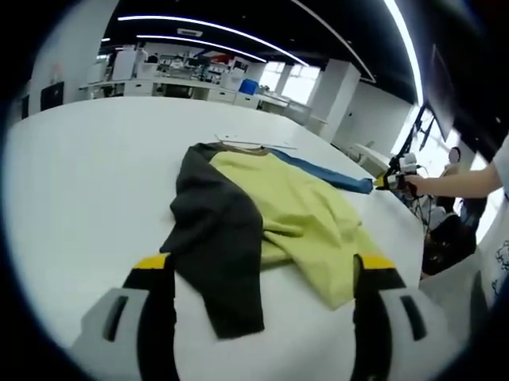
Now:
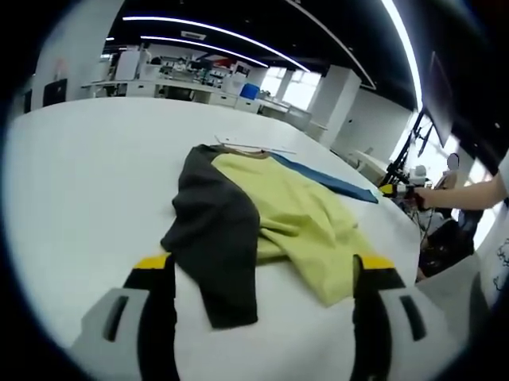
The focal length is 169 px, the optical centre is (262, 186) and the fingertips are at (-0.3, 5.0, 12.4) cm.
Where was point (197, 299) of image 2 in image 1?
[201, 309]
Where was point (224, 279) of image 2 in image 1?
[228, 287]
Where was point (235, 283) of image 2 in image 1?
[239, 291]
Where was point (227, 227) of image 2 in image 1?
[228, 231]
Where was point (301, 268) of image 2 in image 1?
[306, 271]
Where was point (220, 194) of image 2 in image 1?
[220, 196]
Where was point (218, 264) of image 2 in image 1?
[220, 272]
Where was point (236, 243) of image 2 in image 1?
[239, 248]
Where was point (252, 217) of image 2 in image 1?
[255, 220]
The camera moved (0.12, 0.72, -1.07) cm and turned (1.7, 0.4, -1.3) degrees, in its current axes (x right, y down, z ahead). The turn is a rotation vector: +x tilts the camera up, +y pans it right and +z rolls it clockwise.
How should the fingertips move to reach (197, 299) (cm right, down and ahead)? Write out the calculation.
Same point in image 1: (201, 309)
Lens distortion: too large to triangulate
Depth by eye ~ 12.3 cm
Right of the camera ~ -6.0 cm
Down from the camera ~ 10.6 cm
From the fingertips = (right, down, depth) - fingertips = (-6.0, 10.6, 12.3) - (-0.3, 5.0, 12.4) = (-5.7, 5.6, -0.1) cm
Would closing now pinch that exact spot? no
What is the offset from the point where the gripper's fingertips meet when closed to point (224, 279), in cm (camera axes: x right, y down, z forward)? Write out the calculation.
Same point in image 1: (228, 287)
Lens distortion: too large to triangulate
Depth by eye ~ 14.1 cm
Right of the camera ~ -3.6 cm
Down from the camera ~ 8.9 cm
From the fingertips = (right, down, depth) - fingertips = (-3.6, 8.9, 14.1) - (-0.3, 5.0, 12.4) = (-3.3, 3.9, 1.7) cm
Would closing now pinch that exact spot? no
